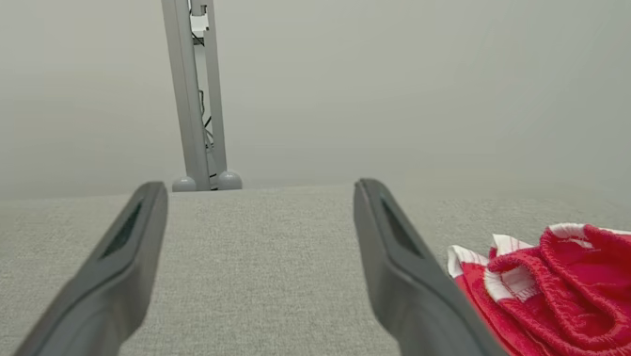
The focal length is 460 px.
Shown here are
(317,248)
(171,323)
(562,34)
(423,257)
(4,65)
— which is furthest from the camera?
(562,34)

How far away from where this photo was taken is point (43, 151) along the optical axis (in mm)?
665

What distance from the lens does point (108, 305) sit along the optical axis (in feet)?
0.241

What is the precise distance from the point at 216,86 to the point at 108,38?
16.6cm

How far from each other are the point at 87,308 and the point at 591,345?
260 mm

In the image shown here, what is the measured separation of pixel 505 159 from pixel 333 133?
0.273m

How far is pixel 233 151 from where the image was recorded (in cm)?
71.9

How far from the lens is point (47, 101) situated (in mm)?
629

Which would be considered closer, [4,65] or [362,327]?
[362,327]

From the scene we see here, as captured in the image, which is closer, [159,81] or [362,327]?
[362,327]

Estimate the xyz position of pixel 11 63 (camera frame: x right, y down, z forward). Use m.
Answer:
(-0.431, -0.159, 0.596)

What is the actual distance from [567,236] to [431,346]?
274 mm

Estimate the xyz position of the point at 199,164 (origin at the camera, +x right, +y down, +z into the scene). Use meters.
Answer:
(-0.183, -0.020, 0.719)

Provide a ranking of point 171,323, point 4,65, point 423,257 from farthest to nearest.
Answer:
1. point 4,65
2. point 171,323
3. point 423,257

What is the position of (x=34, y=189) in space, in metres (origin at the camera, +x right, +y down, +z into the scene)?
(-0.444, 0.022, 0.694)

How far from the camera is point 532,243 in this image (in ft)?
1.205

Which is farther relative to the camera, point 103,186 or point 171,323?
point 103,186

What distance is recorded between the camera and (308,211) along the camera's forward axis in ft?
1.327

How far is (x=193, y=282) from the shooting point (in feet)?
1.026

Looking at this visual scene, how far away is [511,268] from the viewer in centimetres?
31.2

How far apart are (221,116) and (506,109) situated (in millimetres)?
425

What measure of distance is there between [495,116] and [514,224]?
1.238ft

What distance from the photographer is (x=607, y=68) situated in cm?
71.1
